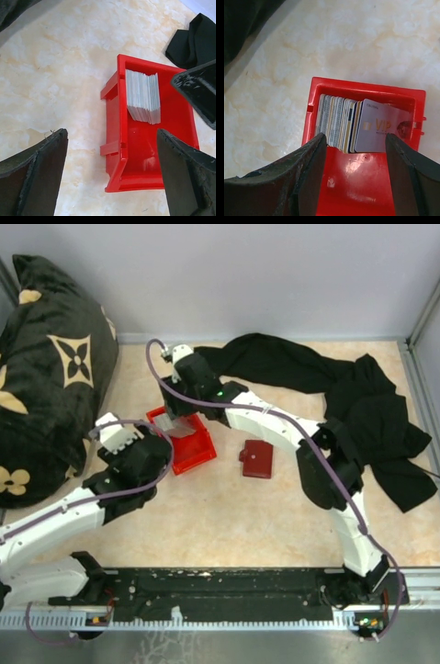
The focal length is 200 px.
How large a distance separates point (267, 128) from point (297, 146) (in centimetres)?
5.8

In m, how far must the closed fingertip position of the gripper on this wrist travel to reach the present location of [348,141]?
0.056

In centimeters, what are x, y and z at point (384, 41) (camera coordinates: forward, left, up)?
(27.0, -7.4, 9.6)

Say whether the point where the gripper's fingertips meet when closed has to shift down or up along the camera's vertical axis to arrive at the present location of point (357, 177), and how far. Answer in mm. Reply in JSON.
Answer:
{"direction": "down", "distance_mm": 75}

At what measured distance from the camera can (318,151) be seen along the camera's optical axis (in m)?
0.120

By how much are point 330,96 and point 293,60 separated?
0.130 meters

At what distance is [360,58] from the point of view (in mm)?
280

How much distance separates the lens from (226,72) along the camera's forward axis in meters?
0.356

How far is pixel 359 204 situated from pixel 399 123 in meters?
0.126

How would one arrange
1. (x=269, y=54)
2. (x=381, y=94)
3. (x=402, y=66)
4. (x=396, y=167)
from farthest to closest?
1. (x=269, y=54)
2. (x=402, y=66)
3. (x=381, y=94)
4. (x=396, y=167)

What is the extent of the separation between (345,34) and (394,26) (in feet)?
0.236

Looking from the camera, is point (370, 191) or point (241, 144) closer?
point (370, 191)

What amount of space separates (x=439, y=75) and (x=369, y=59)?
99 millimetres

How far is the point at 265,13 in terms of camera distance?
318 millimetres

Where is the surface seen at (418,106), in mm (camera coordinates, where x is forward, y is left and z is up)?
(178, -83, 2)

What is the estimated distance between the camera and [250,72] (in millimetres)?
340

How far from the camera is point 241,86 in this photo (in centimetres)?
34.5

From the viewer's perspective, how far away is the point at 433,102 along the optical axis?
242 millimetres

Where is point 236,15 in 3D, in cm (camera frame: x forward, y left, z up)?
(27.1, 12.1, 11.9)

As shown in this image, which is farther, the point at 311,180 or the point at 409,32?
the point at 409,32

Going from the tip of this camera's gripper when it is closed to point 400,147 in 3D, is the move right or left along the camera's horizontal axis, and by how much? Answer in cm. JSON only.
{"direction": "right", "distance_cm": 1.9}

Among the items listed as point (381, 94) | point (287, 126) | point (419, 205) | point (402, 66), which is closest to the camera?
point (419, 205)

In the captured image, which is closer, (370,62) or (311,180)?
(311,180)

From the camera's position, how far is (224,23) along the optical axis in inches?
10.51

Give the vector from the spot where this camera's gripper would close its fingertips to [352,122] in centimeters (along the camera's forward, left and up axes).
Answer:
(5.4, -0.3, 0.6)

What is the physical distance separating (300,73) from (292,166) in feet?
0.785

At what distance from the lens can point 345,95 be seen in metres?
0.213
